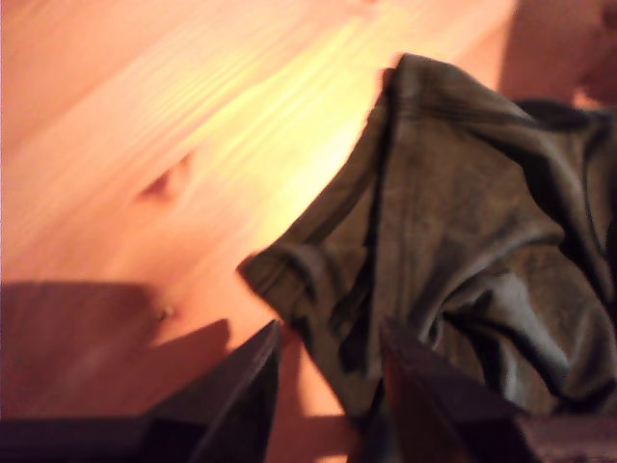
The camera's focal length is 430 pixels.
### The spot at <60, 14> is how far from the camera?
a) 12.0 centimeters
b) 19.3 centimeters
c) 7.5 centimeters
b

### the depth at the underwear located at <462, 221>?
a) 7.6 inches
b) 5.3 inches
a

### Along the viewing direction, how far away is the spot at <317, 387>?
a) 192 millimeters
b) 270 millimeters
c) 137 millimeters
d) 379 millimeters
a

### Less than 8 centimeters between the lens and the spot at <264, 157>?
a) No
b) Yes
a

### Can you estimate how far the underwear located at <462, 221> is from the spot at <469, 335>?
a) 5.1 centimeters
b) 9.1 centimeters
a

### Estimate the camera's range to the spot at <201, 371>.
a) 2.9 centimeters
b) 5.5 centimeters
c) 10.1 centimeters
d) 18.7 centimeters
d

